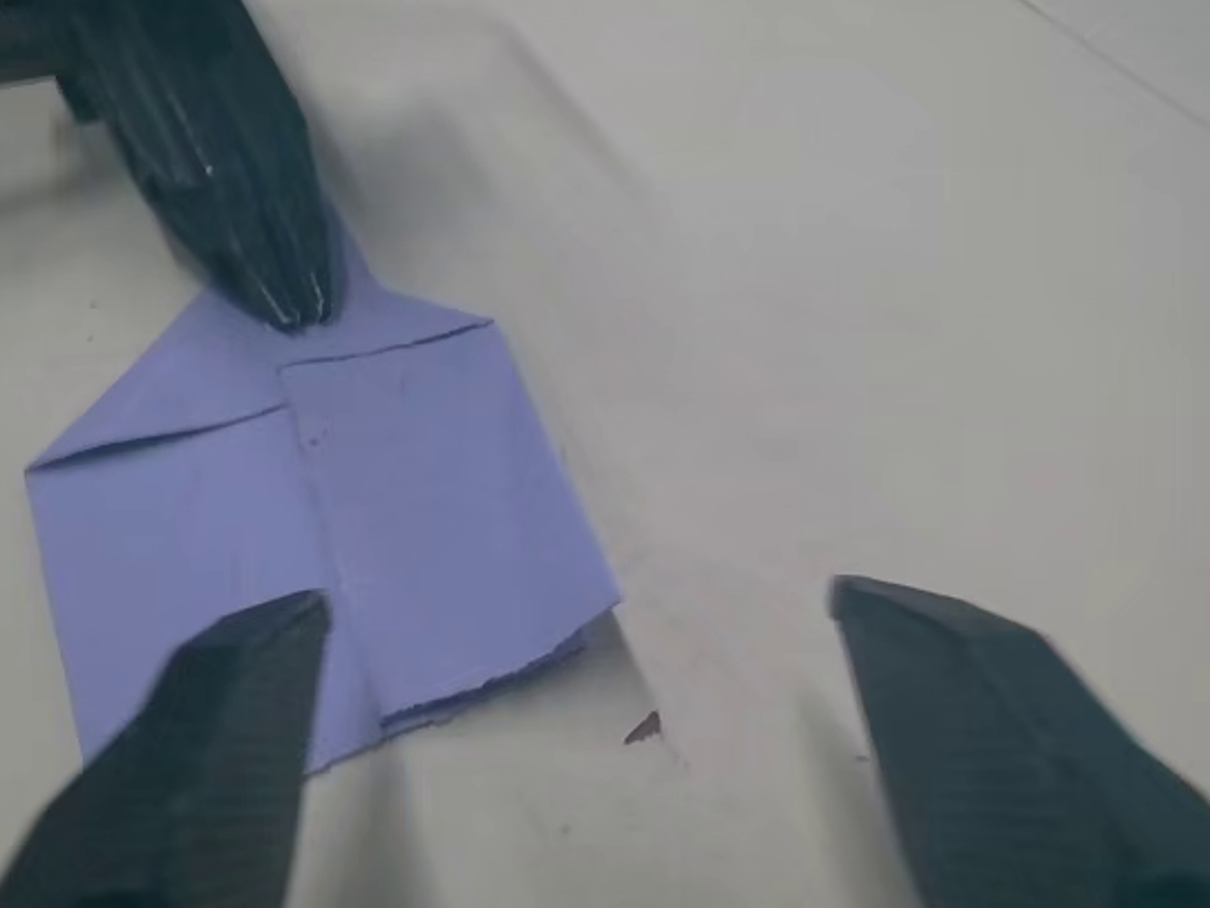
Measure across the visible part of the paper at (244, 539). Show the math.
Actual size ≈ 8.6 cm
Endpoints: (55, 626), (532, 409)
Size in pixels = √((532 - 55)² + (626 - 409)²) = 524 px
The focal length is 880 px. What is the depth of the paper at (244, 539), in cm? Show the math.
Depth = focal length · actual size / size in pixels = 880 · 8.6 / 524 = 14.4 cm
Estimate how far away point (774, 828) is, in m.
0.12
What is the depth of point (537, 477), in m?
0.15
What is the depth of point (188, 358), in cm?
16.7
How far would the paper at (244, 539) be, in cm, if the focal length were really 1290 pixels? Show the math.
Depth = focal length · actual size / size in pixels = 1290 · 8.6 / 524 = 21.2 cm
